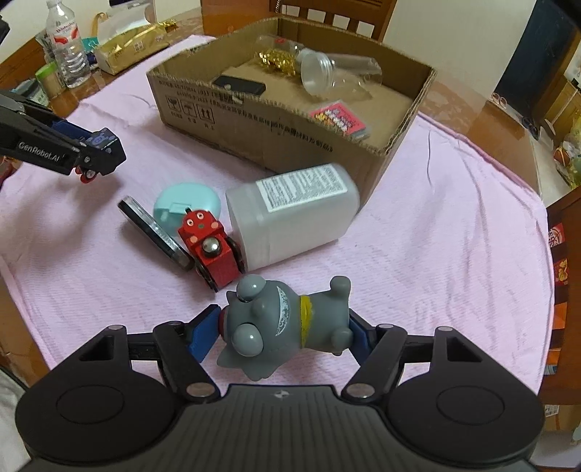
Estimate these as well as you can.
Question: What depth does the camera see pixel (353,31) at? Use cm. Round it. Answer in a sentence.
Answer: Looking through the camera, pixel (353,31) is about 62 cm away.

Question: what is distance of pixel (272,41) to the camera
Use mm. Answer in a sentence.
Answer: The distance from the camera to pixel (272,41) is 285 mm.

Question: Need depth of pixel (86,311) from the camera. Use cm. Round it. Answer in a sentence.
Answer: Looking through the camera, pixel (86,311) is about 18 cm away.

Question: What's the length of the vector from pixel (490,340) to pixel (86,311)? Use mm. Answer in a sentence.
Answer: Taking depth into account, pixel (490,340) and pixel (86,311) are 356 mm apart.

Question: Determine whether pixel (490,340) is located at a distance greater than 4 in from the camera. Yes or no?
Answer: Yes

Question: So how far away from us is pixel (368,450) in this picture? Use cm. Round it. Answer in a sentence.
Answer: Pixel (368,450) lies at roughly 4 cm from the camera.

